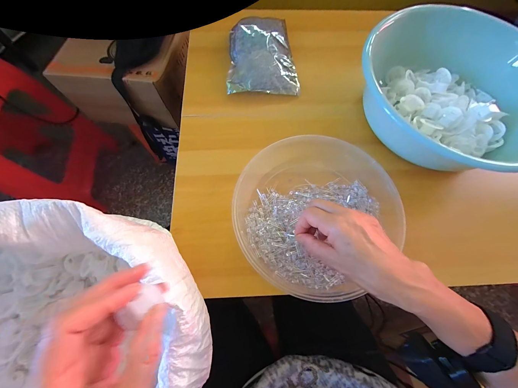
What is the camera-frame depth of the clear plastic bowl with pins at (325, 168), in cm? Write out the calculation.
Edge pixels: (232, 218), (406, 218)
Real size parallel to the image plane: about 25.5 cm
Apparent size = 406 - 232 = 174 px
Focal length: about 220 px
Depth = focal length * real size / apparent size = 220 * 25.5 / 174 = 32.2 cm
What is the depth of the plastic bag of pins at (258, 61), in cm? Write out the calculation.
Edge pixels: (264, 17), (264, 93)
Real size parallel to the image plane: about 14.5 cm
Apparent size = 93 - 17 = 76 px
Depth = focal length * real size / apparent size = 220 * 14.5 / 76 = 42.0 cm
